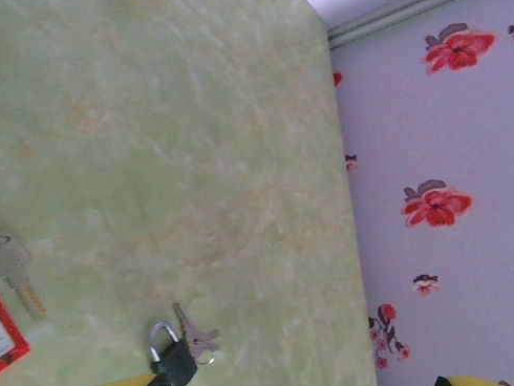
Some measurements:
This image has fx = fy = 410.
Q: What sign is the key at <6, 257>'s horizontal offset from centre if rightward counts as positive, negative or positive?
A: Negative
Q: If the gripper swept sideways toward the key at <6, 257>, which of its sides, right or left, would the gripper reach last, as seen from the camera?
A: Left
